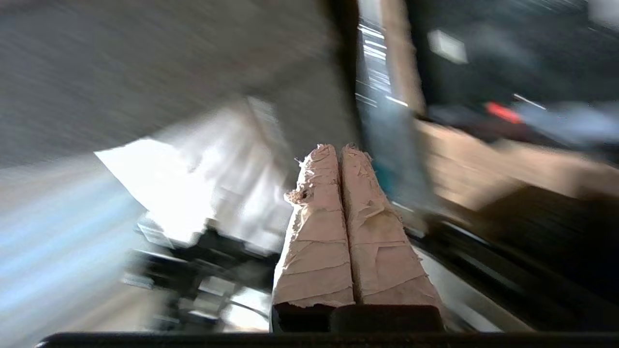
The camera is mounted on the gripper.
Question: Tell me how much more distant pixel (x=244, y=105) is than pixel (x=86, y=143). Report lengths in inches.
Answer: 5 in

Question: How far away from the viewer does pixel (x=243, y=153) sit (inches)?
Answer: 28 in

Question: Of the two, pixel (x=506, y=123) and pixel (x=230, y=185), which is closest to the camera?
Answer: pixel (x=506, y=123)

Question: the camera and pixel (x=120, y=79) more than 16 in apart? (Y/N)
Answer: Y

